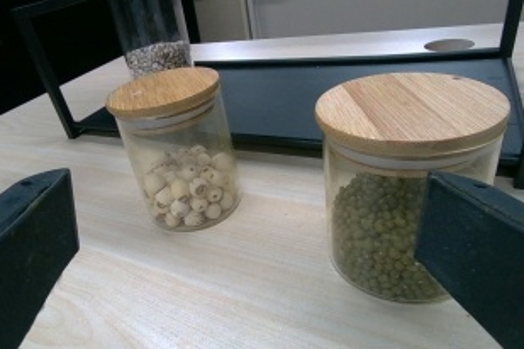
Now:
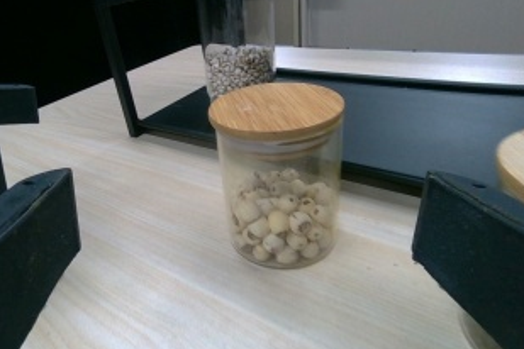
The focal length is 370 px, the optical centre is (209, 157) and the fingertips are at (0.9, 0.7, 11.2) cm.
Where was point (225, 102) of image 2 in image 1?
[122, 90]
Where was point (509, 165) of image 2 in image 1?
[320, 109]
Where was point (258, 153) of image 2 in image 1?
[146, 129]
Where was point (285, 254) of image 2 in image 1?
[191, 217]
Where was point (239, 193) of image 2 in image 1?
[150, 171]
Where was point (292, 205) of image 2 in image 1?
[193, 174]
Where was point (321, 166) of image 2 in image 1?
[209, 136]
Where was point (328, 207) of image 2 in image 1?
[223, 171]
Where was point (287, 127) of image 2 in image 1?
[163, 103]
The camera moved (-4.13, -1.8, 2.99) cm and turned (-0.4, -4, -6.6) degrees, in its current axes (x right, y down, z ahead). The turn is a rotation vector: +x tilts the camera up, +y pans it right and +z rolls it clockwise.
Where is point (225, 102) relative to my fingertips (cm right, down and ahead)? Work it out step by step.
In image 1: (122, 90)
Lens distortion: small
Corrected for the turn = (122, 90) rotated by (0.4, 4, 6.6) degrees = (157, 80)
Disparity in x = 157 - 225 = -68 px
Pixels from centre = 157 - 209 = -52 px
Depth = (focal length * move right - pixels from centre * move ahead) / disparity = (370 * (-4.13) - (-52) * 2.99) / (-68) = (-1528.1 - (-155.48)) / (-68) = -1372.62 / (-68) = 20.2 cm
Right of the camera = (x - centre x) * depth / focal length = (225 - 209) * 20.2 / 370 = 0.9 cm
Down from the camera = (y - centre y) * depth / focal length = (102 - 157) * 20.2 / 370 = -3.0 cm
Offset = (right, down, depth) - fingertips = (0.9, -3.0, 20.2) - (0.9, 0.7, 11.2) = (0.0, -3.7, 9.0) cm
Would the fingertips close on that exact spot? no
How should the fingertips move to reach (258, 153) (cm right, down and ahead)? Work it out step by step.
In image 1: (146, 129)
Lens distortion: small
Corrected for the turn = (146, 129) rotated by (0.4, 4, 6.6) degrees = (176, 121)
Disparity in x = 176 - 258 = -82 px
Pixels from centre = 176 - 209 = -33 px
Depth = (focal length * move right - pixels from centre * move ahead) / disparity = (370 * (-4.13) - (-33) * 2.99) / (-82) = (-1528.1 - (-98.67)) / (-82) = -1429.43 / (-82) = 17.4 cm
Right of the camera = (x - centre x) * depth / focal length = (258 - 209) * 17.4 / 370 = 2.3 cm
Down from the camera = (y - centre y) * depth / focal length = (153 - 157) * 17.4 / 370 = -0.2 cm
Offset = (right, down, depth) - fingertips = (2.3, -0.2, 17.4) - (0.9, 0.7, 11.2) = (1.4, -0.9, 6.2) cm
Would the fingertips close on that exact spot? no
